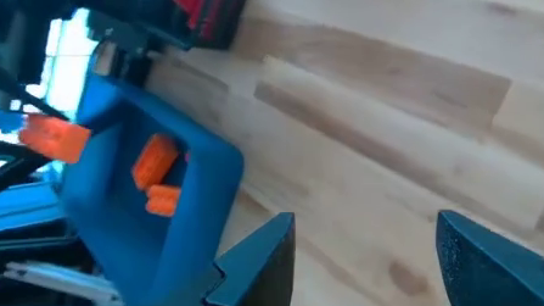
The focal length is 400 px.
Query: Estimate, in the real 3D scene, the distance from the orange-red block at (55, 138) to the blue tray at (177, 249). Tell me briefly.
Result: Somewhere around 13.6 cm.
Query: Does a 7 cm opening suffice to grasp the orange-red block at (55, 138) across its width? (Y/N)
Result: Y
Query: What's the depth to the blue tray at (177, 249)? Tell me briefly.
Result: Roughly 36.1 cm.
Query: What's the camera depth reading for the orange-red block at (55, 138)? Tell me briefly.
Result: The orange-red block at (55, 138) sits about 31.7 cm away.
